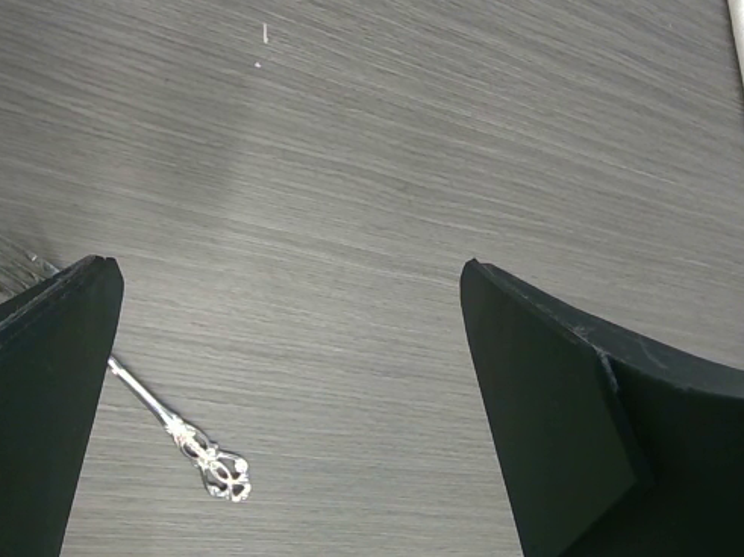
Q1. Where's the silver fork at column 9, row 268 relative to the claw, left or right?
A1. left

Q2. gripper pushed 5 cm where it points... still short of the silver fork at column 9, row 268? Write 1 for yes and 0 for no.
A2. 1

